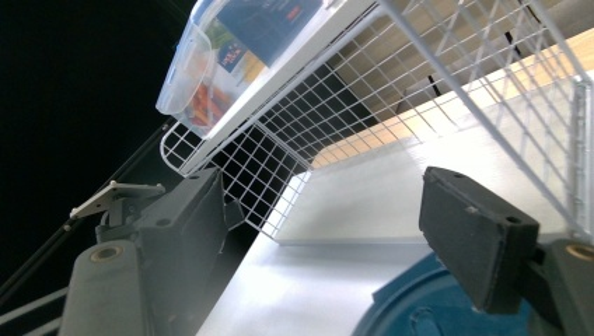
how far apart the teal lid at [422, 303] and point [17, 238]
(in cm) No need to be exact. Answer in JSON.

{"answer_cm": 137}

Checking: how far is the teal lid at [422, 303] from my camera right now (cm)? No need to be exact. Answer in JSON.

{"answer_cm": 16}

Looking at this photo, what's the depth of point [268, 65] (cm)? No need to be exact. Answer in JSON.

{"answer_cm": 23}

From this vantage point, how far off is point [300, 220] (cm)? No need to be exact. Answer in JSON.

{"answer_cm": 48}

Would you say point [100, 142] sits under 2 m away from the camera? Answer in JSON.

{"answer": true}

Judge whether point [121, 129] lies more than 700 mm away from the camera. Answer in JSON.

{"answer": true}

